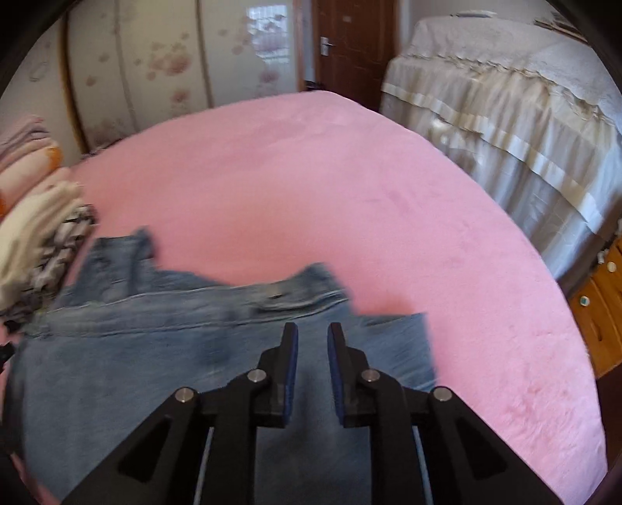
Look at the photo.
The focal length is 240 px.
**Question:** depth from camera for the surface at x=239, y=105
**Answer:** It's roughly 88.4 centimetres from the lens.

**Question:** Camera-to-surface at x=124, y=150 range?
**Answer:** Close to 70.2 centimetres.

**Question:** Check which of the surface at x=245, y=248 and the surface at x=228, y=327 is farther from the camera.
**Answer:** The surface at x=245, y=248 is further.

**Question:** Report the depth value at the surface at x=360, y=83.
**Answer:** Around 192.7 centimetres.

